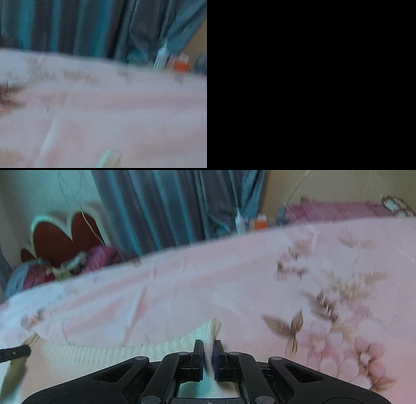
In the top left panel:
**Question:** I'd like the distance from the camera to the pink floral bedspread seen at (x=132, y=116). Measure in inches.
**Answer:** About 10.3 inches.

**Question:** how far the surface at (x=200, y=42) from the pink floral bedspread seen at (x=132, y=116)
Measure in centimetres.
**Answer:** The distance is about 137.0 centimetres.

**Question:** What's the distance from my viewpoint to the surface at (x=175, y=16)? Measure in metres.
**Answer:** About 1.367 metres.

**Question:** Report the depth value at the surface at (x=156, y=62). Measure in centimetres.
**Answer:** 135.2 centimetres.

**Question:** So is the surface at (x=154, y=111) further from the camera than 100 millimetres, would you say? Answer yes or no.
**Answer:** yes

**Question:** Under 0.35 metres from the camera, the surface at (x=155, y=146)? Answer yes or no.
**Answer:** yes

